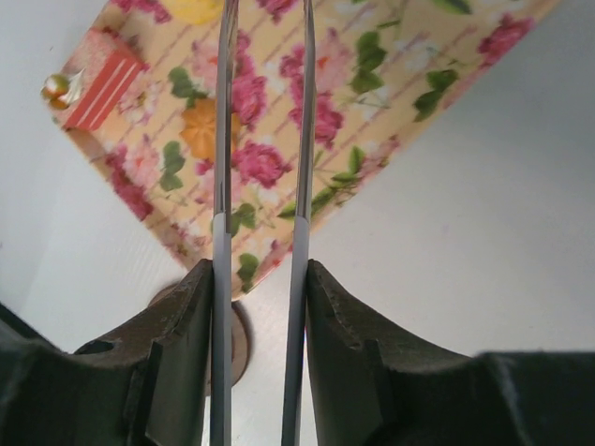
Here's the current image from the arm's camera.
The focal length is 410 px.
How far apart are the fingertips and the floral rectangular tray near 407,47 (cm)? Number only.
17.3
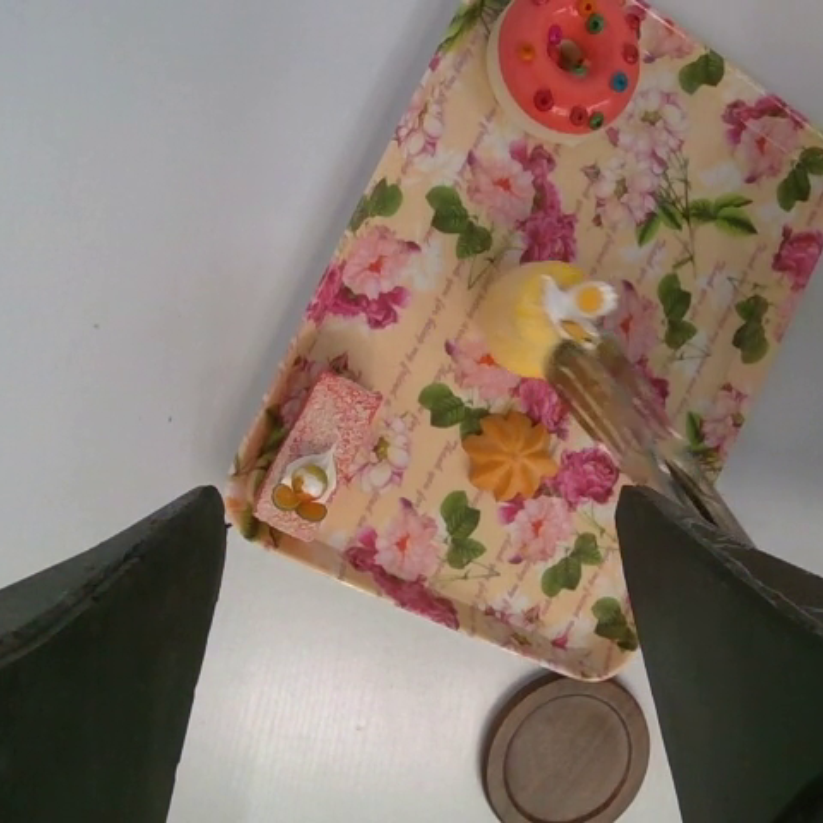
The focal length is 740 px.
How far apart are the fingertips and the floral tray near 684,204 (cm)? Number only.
27.4
